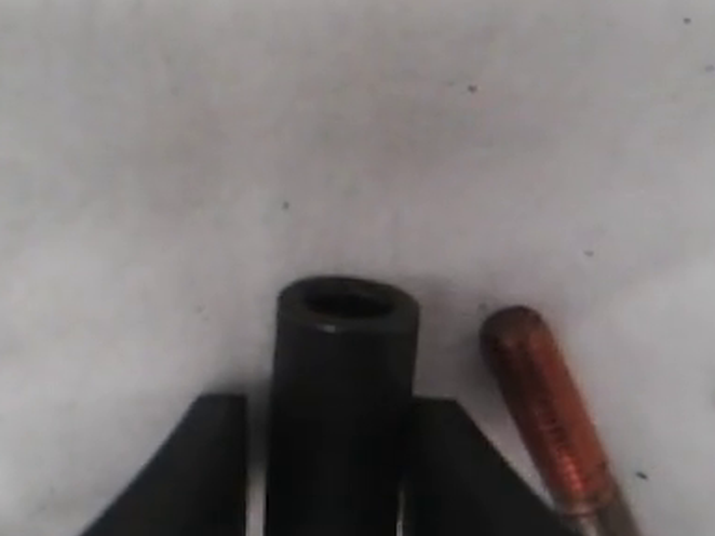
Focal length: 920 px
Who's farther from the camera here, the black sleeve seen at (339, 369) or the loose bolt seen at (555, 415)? The loose bolt
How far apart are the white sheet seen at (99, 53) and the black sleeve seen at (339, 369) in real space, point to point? Approx. 1.8 inches
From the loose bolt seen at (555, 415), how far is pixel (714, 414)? Approx. 1.3 inches
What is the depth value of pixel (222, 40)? Approx. 4.2 inches
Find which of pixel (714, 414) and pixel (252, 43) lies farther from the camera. Pixel (714, 414)
